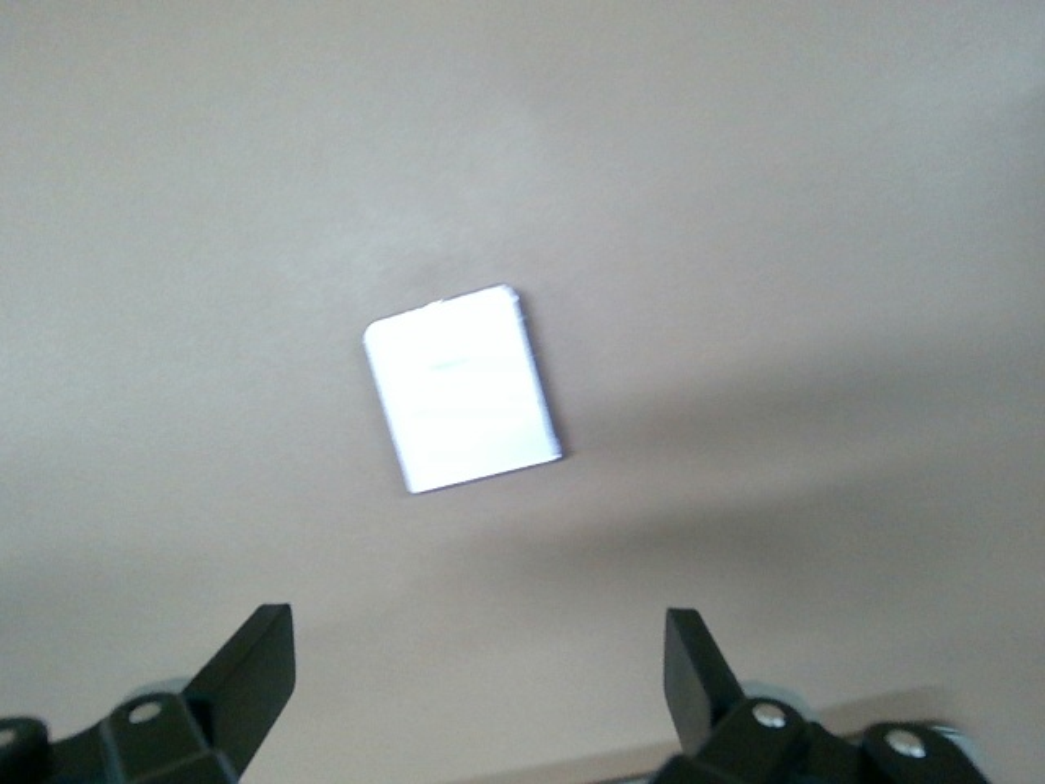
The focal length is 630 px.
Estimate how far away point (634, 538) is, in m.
0.311
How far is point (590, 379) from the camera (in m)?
0.305
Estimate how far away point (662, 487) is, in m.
0.308
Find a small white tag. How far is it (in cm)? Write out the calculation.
Pixel: (451, 360)
Opposite edges: (435, 302), (485, 476)
Span in the image = √((485 - 435)² + (476 - 302)²) = 181 px
Real span ≈ 8.9 cm
Depth = focal length × real span / span in the image = 630 × 8.9 / 181 = 31.0 cm
